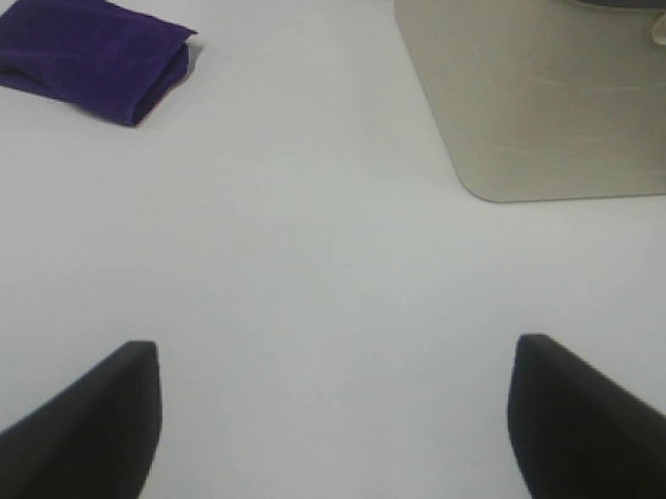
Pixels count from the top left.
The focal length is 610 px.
What depth would a depth sensor at the camera report for the point at (108, 129) (inches)? Round it. Answer in JSON.
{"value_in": 20}
What depth would a depth sensor at the camera report for the point at (545, 470) (inches)? Round it. Answer in JSON.
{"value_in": 4}
What depth would a depth sensor at the camera report for the point at (223, 498) (inches)? Round it. Answer in JSON.
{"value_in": 14}
What depth would a depth sensor at the camera report for the point at (460, 198) (inches)? Round it. Answer in JSON.
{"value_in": 19}
